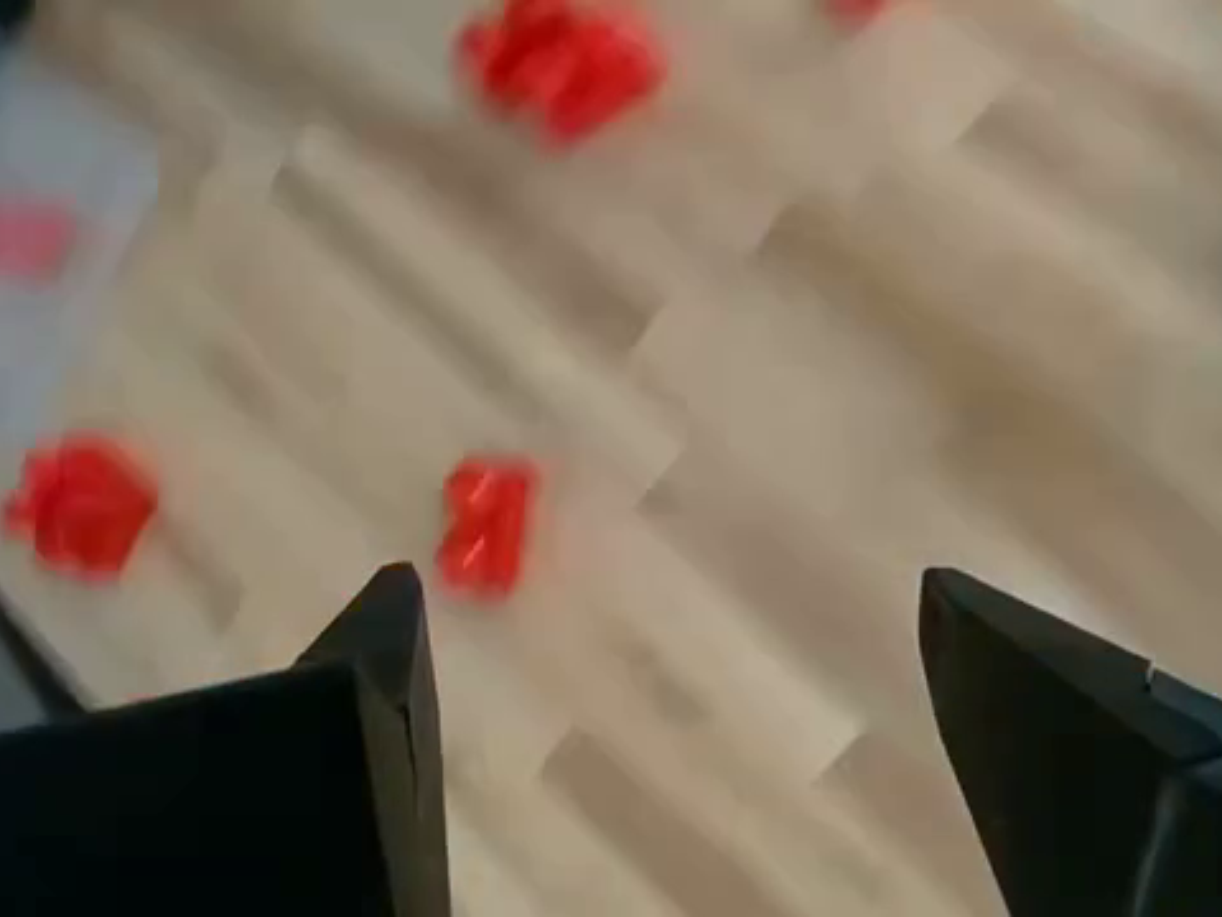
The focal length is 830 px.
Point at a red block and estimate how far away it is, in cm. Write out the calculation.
Location: (80, 508)
Opposite edges: (46, 564), (113, 444)
Apparent size = sqrt((113 - 46)^2 + (564 - 444)^2) = 137 px
True size ≈ 7.5 cm
Depth = focal length * true size / apparent size = 830 * 7.5 / 137 = 45.4 cm
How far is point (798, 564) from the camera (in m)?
0.373
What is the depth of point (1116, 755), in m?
0.066
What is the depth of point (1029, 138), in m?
0.343
